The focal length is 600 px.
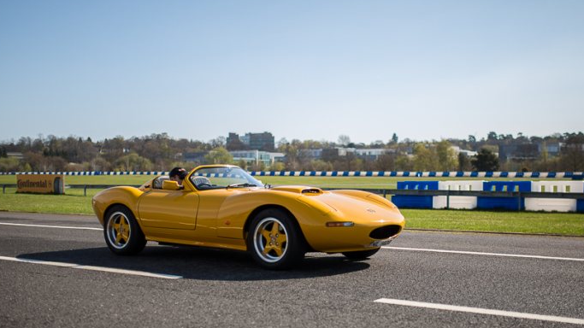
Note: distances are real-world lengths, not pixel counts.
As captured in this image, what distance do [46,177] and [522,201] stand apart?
27.0 m

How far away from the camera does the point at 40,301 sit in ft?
18.2

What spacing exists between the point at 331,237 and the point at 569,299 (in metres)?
2.58

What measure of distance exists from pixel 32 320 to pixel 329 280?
2975mm

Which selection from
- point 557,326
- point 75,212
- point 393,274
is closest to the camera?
point 557,326

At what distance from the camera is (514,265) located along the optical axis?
24.8 feet

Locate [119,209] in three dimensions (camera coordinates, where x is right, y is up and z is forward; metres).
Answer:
(-2.56, -0.68, 8.86)

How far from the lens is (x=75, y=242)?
10369 millimetres

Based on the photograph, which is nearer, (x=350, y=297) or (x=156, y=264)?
(x=350, y=297)

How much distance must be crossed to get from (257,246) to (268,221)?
0.35 metres

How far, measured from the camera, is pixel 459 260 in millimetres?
8019

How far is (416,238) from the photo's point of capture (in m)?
11.0

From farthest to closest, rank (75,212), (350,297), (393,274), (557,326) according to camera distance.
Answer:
1. (75,212)
2. (393,274)
3. (350,297)
4. (557,326)

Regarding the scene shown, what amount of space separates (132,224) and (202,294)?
3.21 m

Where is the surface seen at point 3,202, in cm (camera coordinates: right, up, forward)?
(-1297, -171, 2697)

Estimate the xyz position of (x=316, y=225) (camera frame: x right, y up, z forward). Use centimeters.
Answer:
(29, -71, 688)

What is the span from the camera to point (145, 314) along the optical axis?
16.5 ft

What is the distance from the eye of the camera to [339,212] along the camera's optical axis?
705cm

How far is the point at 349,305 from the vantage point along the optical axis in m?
5.25

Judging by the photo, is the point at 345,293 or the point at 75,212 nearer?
the point at 345,293

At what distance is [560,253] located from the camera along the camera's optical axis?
28.7ft

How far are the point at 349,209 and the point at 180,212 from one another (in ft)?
7.79

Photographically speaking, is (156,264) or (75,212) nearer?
(156,264)
